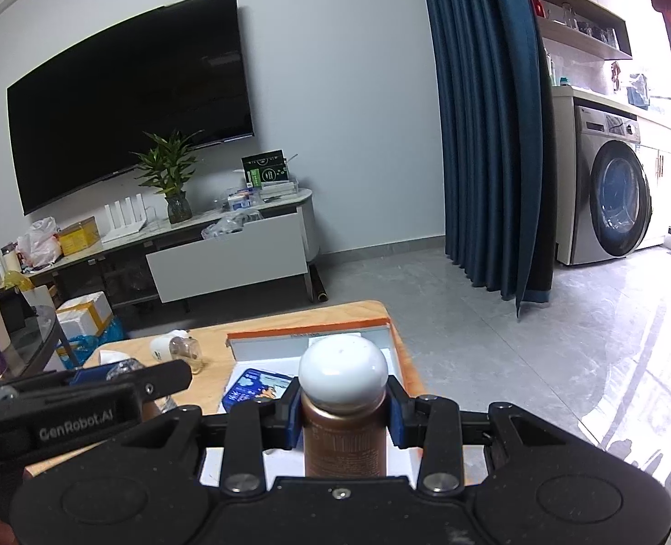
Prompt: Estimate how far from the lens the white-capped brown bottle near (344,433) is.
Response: ~9.7cm

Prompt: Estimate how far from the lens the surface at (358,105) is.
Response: ~151.4cm

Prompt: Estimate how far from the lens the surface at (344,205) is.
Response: ~170.7cm

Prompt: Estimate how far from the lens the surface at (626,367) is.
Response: ~79.0cm

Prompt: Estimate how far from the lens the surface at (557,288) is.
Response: ~131.6cm

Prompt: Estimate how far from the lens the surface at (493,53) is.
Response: ~94.8cm

